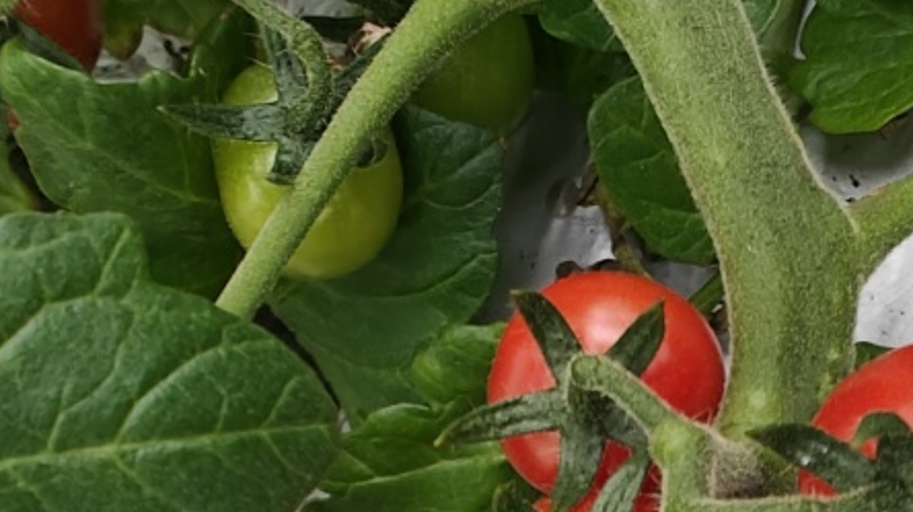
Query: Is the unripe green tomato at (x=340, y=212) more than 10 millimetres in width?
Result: yes
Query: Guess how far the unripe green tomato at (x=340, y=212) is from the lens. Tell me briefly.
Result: The unripe green tomato at (x=340, y=212) has a depth from the camera of 251 millimetres.
